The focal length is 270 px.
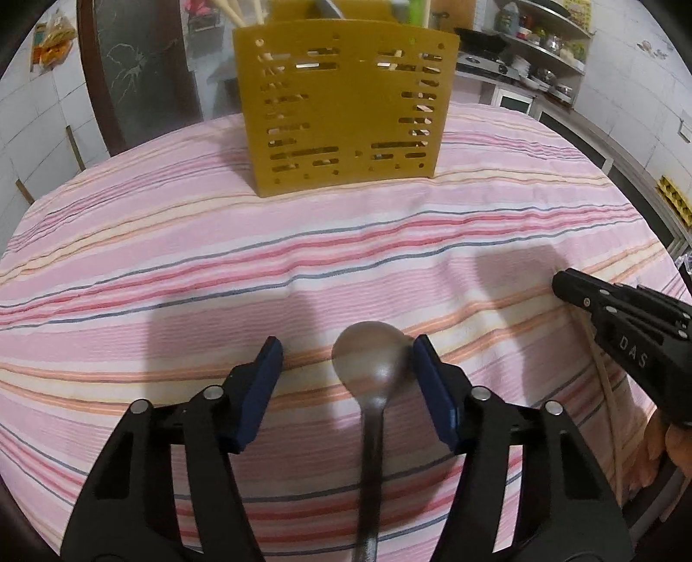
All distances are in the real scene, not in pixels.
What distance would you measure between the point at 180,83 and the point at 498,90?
1.58 meters

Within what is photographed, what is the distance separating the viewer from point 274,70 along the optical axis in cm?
12.1

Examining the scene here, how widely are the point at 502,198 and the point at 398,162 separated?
9.6 centimetres

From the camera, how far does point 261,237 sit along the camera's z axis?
0.16 metres

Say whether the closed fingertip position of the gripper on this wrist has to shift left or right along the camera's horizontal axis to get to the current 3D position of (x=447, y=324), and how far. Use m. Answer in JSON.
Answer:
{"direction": "right", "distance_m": 0.053}

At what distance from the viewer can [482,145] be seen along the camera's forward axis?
25.8cm

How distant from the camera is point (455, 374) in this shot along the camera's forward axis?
0.276 feet

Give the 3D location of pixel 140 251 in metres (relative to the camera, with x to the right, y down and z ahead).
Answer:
(-0.149, -0.018, 0.152)

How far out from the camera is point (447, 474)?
85 millimetres

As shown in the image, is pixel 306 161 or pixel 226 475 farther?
pixel 306 161

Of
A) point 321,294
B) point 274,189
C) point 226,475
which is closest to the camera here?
point 226,475

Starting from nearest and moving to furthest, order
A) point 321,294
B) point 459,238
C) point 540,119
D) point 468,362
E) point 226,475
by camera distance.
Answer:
point 226,475, point 468,362, point 321,294, point 459,238, point 540,119

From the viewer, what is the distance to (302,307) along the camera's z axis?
134 mm

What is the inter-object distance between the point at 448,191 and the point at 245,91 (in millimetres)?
165

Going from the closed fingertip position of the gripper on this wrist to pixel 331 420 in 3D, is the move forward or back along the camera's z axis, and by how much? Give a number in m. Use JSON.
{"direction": "back", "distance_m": 0.029}

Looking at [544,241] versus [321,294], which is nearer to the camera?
[321,294]

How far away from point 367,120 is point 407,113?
31 millimetres

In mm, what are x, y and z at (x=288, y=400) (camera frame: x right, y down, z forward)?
(-25, 55, 106)

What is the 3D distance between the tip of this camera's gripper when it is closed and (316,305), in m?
0.02

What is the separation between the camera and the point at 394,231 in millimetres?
164

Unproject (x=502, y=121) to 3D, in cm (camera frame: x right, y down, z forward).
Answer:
(25.4, -24.9, 32.5)

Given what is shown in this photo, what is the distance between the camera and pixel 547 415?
56 mm

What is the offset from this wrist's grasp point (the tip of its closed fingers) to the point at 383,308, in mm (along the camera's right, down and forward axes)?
(20, -18, 4)

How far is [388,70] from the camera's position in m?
0.14

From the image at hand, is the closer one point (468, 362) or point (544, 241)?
point (468, 362)

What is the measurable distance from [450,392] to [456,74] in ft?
3.91

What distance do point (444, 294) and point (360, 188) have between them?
0.10 metres
